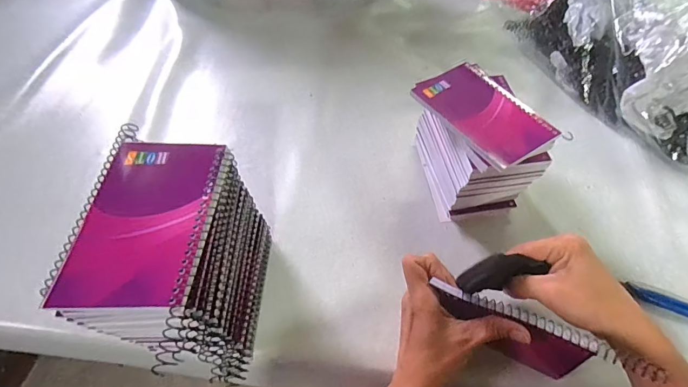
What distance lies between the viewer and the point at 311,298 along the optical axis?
397 millimetres

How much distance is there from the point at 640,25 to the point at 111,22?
2.637 ft

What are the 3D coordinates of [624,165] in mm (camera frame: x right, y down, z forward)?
(355, -35, 476)

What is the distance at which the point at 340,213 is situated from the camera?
18.15 inches

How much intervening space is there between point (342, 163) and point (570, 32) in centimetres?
37.0

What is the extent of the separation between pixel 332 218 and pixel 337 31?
0.36 m

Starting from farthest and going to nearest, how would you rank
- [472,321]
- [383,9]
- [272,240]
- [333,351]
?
[383,9] → [272,240] → [333,351] → [472,321]

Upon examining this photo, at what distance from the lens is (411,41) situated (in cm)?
62.9

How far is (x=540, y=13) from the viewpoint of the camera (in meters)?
0.54

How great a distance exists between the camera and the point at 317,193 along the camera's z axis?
47.8 cm

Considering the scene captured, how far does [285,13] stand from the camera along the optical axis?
69.5cm

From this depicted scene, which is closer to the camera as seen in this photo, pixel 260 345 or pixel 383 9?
pixel 260 345

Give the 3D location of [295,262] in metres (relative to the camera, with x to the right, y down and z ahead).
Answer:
(-0.052, 0.074, 0.423)

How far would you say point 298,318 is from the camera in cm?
38.6

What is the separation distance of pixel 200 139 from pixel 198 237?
0.947ft

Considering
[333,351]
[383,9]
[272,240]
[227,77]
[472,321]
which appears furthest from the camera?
[383,9]

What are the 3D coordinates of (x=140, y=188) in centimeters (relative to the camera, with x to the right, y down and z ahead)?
(-14.5, -0.4, 28.5)

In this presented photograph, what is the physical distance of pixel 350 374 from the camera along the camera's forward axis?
36.3 centimetres

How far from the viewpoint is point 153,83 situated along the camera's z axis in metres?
0.59

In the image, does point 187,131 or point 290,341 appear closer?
point 290,341

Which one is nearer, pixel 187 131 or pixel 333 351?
pixel 333 351

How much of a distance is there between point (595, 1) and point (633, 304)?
419 millimetres

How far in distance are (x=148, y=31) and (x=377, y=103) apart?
428 mm
